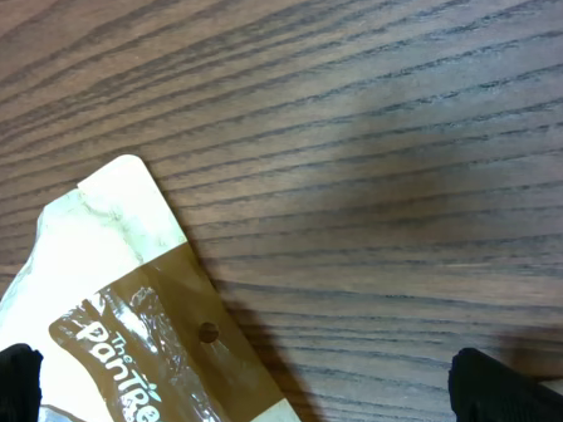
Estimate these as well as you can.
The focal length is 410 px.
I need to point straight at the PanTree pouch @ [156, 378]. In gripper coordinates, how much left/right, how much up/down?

left by 0.036 meters and down by 0.044 meters

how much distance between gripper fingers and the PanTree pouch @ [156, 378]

0.068 meters

